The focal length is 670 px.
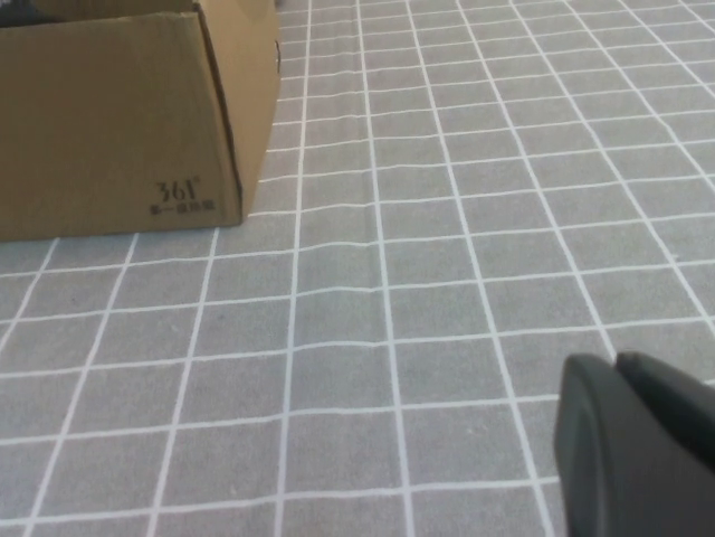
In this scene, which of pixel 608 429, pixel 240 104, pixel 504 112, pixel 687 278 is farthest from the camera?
pixel 504 112

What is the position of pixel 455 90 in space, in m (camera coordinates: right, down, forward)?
(0.082, -0.143, 0.517)

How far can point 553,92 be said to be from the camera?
503 mm

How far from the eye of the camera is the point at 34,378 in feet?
1.045

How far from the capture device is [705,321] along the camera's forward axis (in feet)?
1.042

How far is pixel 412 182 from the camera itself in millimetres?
424

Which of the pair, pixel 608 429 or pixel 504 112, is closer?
pixel 608 429

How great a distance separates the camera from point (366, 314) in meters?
0.336

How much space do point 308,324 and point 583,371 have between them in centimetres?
23.2

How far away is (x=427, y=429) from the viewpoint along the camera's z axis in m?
0.281

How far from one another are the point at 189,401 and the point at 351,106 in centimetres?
28.6

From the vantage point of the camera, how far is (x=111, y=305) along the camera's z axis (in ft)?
1.162

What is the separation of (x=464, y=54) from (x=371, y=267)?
0.287 m

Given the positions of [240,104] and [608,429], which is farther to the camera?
[240,104]

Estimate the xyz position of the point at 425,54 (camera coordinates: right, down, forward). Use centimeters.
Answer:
(6.5, -18.8, 57.3)

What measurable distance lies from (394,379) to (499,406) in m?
0.047

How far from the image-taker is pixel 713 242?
1.182ft

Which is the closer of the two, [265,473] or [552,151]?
[265,473]

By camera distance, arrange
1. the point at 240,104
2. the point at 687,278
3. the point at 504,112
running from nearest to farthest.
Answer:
the point at 687,278 < the point at 240,104 < the point at 504,112

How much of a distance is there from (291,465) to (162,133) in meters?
0.191

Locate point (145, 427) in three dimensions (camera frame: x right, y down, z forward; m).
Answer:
(-0.087, 0.065, 0.291)

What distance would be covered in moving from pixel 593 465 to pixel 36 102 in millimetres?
336

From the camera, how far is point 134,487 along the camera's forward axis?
27.0 centimetres
